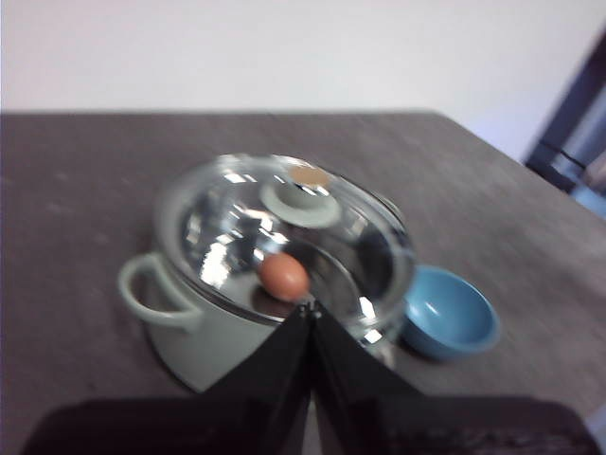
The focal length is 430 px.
Q: dist the spot at pixel (383,61) to the egg at pixel (285,277)? Reply in plain English.
A: 763 mm or so.
Q: For this image, determine the depth of the egg at pixel (285,277). Reply in plain English.
A: About 433 mm from the camera.
Q: Between the spot at pixel (74,300) and the spot at pixel (383,61), which is at greater depth? Reply in plain English.
A: The spot at pixel (383,61), I'd say.
Q: The spot at pixel (214,229) further away than the spot at pixel (426,201)?
A: Nope.
